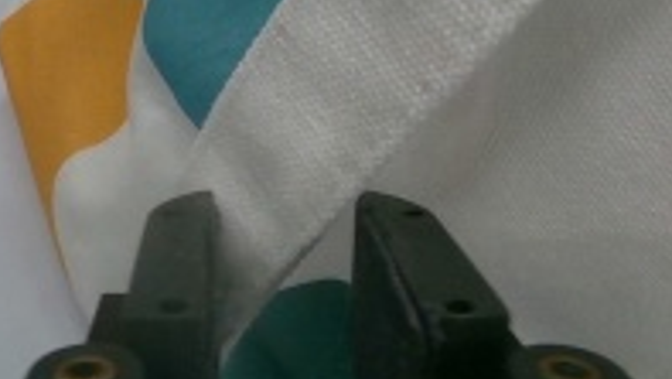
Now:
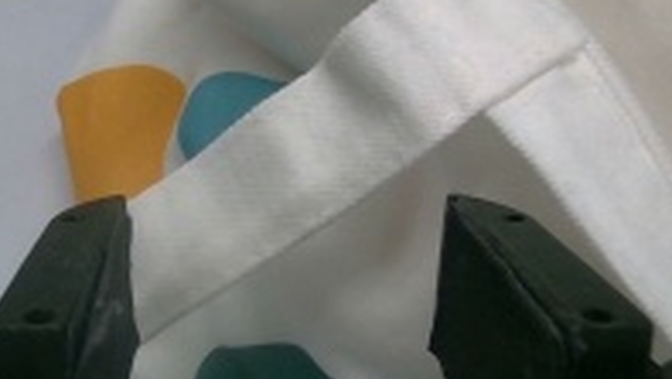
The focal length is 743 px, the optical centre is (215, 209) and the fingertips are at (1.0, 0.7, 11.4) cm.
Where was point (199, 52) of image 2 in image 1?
out of view
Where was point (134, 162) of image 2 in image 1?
[90, 92]
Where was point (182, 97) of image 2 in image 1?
[140, 1]
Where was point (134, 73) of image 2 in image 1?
out of view
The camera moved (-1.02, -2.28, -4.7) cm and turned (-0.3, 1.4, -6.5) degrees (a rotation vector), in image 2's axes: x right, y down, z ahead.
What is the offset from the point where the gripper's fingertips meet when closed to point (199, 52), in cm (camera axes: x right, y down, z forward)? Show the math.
Same point in image 1: out of view, so can't triangulate
Estimated depth ≈ 25.7 cm
Right of the camera = (x - centre x) · depth / focal length = (199 - 215) · 25.7 / 743 = -0.6 cm
Down from the camera = (y - centre y) · depth / focal length = (52 - 209) · 25.7 / 743 = -5.4 cm
Offset = (right, down, depth) - fingertips = (-0.6, -5.4, 25.7) - (1.0, 0.7, 11.4) = (-1.6, -6.1, 14.3) cm
Is that point where the fingertips would close? no
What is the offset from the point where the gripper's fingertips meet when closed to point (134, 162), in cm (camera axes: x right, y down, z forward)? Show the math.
Same point in image 1: (90, 92)
Lens distortion: small
With the camera's turn undone = (90, 92) rotated by (0.3, -1.4, 6.5) degrees = (86, 73)
Shift in y = 73 - 162 = -89 px
Pixels from centre = 73 - 209 = -136 px
Depth = (focal length · move down - pixels from centre · move ahead) / shift = (743 · (-2.28) - (-136) · (-4.7)) / (-89) = (-1694.04 - 639.2) / (-89) = -2333.24 / (-89) = 26.2 cm
Right of the camera = (x - centre x) · depth / focal length = (134 - 215) · 26.2 / 743 = -2.9 cm
Down from the camera = (y - centre y) · depth / focal length = (162 - 209) · 26.2 / 743 = -1.7 cm
Offset = (right, down, depth) - fingertips = (-2.9, -1.7, 26.2) - (1.0, 0.7, 11.4) = (-3.9, -2.4, 14.8) cm
Is that point where the fingertips would close? no
